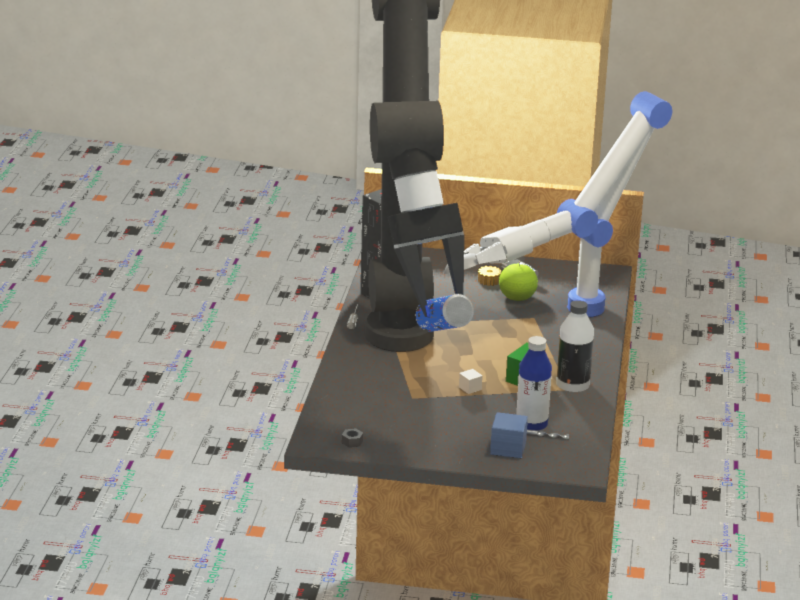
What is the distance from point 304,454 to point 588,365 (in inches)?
21.94

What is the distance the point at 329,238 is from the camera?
6183mm

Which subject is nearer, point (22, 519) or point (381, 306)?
point (381, 306)

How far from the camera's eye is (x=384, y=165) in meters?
3.664

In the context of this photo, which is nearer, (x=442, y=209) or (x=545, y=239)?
(x=442, y=209)

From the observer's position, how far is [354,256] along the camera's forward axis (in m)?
6.075

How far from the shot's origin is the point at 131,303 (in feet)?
18.888

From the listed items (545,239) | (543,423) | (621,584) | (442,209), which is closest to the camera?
(442,209)

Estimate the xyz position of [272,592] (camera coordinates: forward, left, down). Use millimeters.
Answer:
(4517, 283, 649)

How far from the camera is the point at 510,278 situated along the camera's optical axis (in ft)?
12.882

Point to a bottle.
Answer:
(575, 349)

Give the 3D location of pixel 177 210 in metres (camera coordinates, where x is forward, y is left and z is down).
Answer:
(6.335, 0.692, -0.279)

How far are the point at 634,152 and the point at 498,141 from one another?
1037 millimetres

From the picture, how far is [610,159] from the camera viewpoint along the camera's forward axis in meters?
3.792

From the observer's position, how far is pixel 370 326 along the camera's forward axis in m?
3.774

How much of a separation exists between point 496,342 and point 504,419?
384 mm

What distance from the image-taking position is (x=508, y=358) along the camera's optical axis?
11.969 feet

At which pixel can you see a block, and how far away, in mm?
[470,381], 3617 mm

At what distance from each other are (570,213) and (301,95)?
2.862 metres
